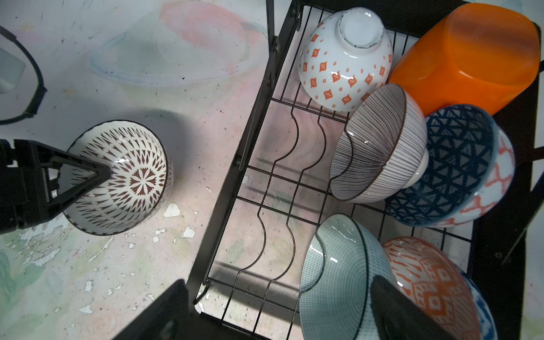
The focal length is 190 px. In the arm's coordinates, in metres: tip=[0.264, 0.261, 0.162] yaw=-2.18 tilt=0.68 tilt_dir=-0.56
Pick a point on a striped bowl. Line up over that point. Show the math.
Striped bowl: pixel (367, 163)
Where the gripper would land: (279, 247)
Error right in the picture ≈ 0.105 m
Error up in the picture ≈ 0.092 m
Picture right, in the arm's axes = (cos(yaw), sin(yaw)) = (cos(-2.18), sin(-2.18)) = (-0.572, -0.820)
Picture up, in the arm's axes = (-sin(yaw), cos(yaw)) = (0.820, -0.572)
Move = error right × picture right + error up × picture up = 0.105 × (-0.572, -0.820) + 0.092 × (0.820, -0.572) = (0.015, -0.139) m
New position = tip + move = (0.264, 0.261) + (0.015, -0.139) = (0.279, 0.122) m
Distance to move = √(0.015² + (-0.139)²) = 0.140 m
Lined up before moving (within 0.02 m)? 0.140 ≥ 0.02, so no
